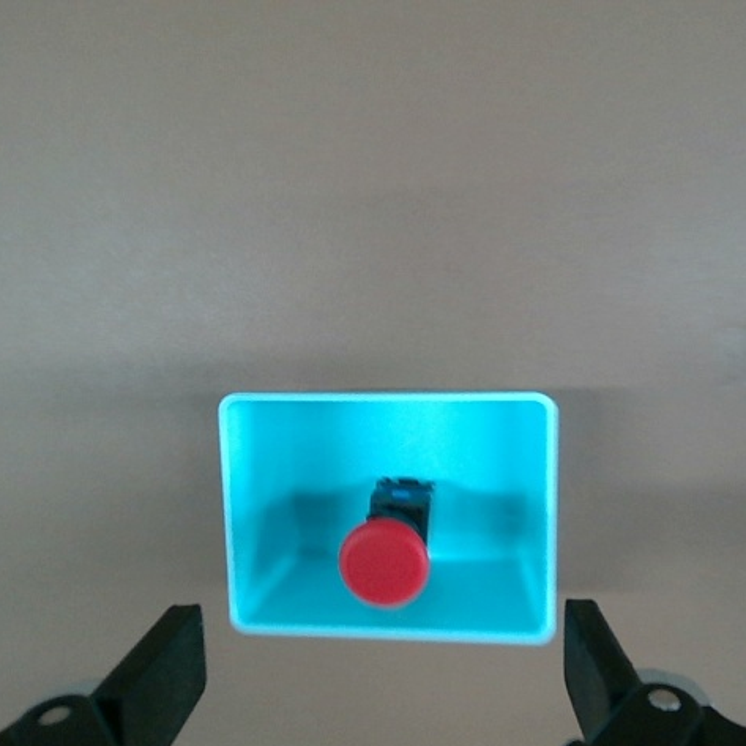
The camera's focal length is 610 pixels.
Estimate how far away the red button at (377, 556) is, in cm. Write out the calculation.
True size ~ 3.8 cm
Opposite edges: (353, 531), (416, 595)
Apparent size = sqrt((416 - 353)**2 + (595 - 531)**2) = 90 px
Distance from the camera = focal length * true size / apparent size = 610 * 3.8 / 90 = 25.8 cm
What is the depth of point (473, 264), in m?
0.314
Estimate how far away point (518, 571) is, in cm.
31.6
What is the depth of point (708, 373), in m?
0.309
